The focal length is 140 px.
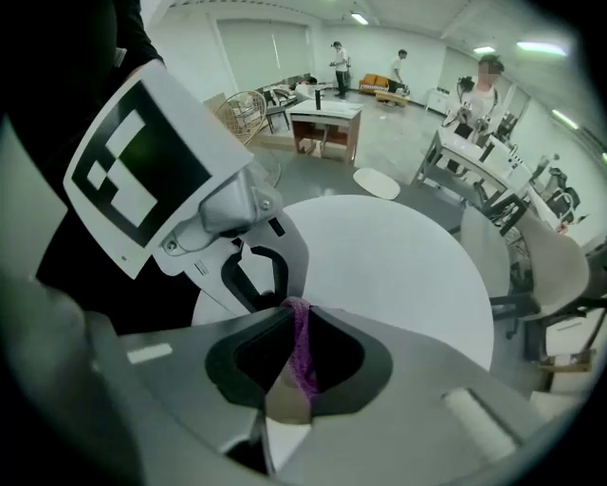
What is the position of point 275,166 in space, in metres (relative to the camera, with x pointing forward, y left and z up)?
(1.406, 0.292, 0.757)

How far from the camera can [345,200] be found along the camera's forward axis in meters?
0.251

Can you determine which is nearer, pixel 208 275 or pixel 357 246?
pixel 208 275

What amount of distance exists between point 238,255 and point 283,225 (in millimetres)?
47

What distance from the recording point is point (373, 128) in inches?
90.79

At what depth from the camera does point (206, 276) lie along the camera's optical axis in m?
0.111

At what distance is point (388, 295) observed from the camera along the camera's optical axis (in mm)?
173

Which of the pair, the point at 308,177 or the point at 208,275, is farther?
the point at 308,177

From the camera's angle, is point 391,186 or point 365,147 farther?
point 365,147

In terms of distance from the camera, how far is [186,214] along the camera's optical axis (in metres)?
0.076

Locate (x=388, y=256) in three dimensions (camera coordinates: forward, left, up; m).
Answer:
(0.199, -0.129, -0.028)

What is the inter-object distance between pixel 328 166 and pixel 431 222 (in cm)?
128.4

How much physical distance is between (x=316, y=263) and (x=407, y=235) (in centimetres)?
15.6

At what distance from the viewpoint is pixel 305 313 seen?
0.083m

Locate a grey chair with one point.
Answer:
(560, 270)

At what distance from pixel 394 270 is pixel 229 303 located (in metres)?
0.214

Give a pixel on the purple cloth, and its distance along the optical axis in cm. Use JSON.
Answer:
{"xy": [301, 342], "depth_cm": 7.7}

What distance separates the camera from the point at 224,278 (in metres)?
0.116

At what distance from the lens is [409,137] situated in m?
2.112
